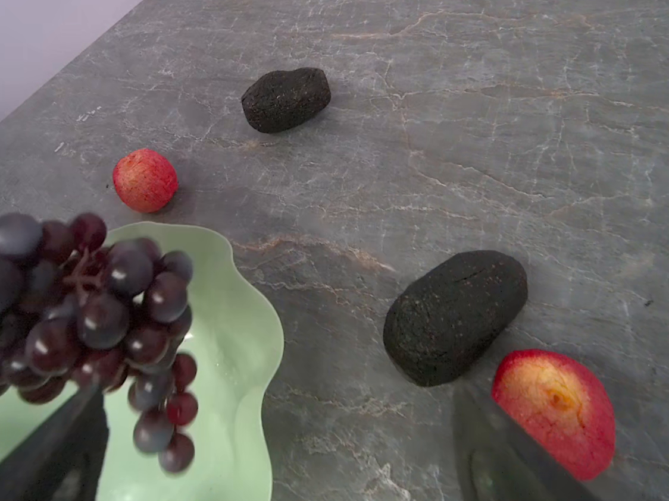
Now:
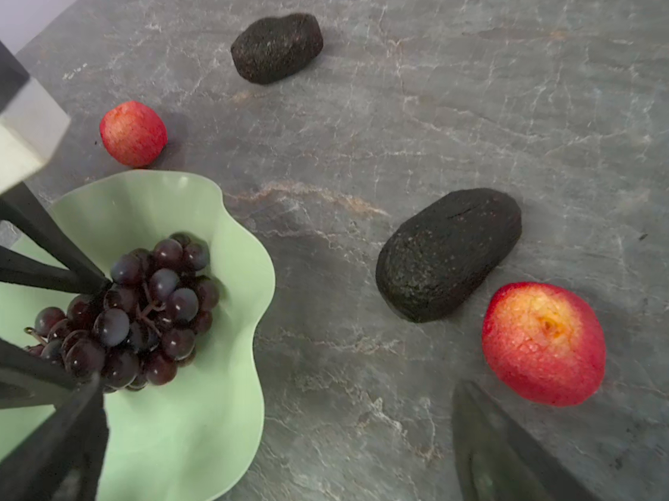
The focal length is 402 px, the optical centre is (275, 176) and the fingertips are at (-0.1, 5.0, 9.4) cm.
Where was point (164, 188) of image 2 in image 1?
[175, 240]
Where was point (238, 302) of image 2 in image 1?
[246, 360]
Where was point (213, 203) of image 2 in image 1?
[223, 258]
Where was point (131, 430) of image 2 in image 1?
[135, 489]
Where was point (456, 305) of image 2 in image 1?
[463, 369]
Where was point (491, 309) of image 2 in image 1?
[499, 377]
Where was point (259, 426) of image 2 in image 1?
[268, 488]
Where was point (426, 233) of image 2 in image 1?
[433, 297]
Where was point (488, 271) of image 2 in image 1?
[495, 335]
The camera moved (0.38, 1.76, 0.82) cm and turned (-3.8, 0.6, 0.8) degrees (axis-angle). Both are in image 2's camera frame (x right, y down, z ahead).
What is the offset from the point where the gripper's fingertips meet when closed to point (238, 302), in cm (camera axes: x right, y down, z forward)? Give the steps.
In image 1: (246, 360)
Lens distortion: small, but non-square pixels can throw off triangulation
Depth by eye ≈ 24.6 cm
Right of the camera ≈ -2.3 cm
Down from the camera ≈ 7.2 cm
From the fingertips = (right, down, depth) − fingertips = (-2.3, 7.2, 24.6) − (-0.1, 5.0, 9.4) = (-2.2, 2.2, 15.2) cm
If I closed now, would that point be between the fingertips? no
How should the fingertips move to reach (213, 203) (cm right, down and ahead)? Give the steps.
In image 1: (223, 258)
Lens distortion: small, but non-square pixels can throw off triangulation
Depth by eye ≈ 25.8 cm
Right of the camera = (x − centre x) × depth / focal length = (213 − 275) × 25.8 / 402 = -4.0 cm
Down from the camera = (y − centre y) × depth / focal length = (203 − 176) × 25.8 / 402 = 1.7 cm
From the fingertips = (right, down, depth) − fingertips = (-4.0, 1.7, 25.8) − (-0.1, 5.0, 9.4) = (-3.9, -3.3, 16.4) cm
If I closed now, would that point be between the fingertips? no
